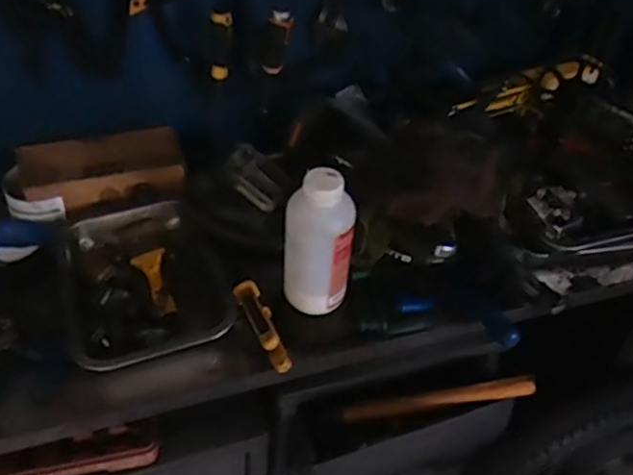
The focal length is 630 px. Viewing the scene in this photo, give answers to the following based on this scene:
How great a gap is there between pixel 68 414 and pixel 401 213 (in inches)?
17.03

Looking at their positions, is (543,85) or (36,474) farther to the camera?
(543,85)

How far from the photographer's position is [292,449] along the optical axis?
0.880m

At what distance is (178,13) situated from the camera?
0.825 meters

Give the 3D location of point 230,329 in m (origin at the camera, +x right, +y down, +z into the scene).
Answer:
(-0.101, 0.108, 0.746)

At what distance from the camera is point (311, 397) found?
81.4 cm

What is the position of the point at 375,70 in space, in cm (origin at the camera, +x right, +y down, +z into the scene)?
(9.0, -25.5, 96.6)

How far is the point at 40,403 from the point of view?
0.664 metres

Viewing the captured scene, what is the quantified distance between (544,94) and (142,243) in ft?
2.244

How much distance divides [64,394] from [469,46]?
743 millimetres

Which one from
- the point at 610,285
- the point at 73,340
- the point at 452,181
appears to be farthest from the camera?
the point at 610,285

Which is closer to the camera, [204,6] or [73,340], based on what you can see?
[73,340]

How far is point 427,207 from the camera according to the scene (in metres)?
0.771

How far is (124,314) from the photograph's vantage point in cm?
73.8

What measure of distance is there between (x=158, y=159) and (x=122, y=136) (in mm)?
57

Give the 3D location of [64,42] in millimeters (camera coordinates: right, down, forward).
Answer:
(-313, -242, 787)

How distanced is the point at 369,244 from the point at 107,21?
430mm

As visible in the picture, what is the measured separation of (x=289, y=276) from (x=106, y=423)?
9.85 inches

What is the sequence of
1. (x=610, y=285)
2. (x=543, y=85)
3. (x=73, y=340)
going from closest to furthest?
(x=73, y=340) → (x=610, y=285) → (x=543, y=85)

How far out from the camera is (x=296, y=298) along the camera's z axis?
2.389 feet

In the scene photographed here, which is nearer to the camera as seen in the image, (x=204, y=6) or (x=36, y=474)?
(x=36, y=474)

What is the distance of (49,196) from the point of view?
0.854 metres

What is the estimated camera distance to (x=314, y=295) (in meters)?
0.713
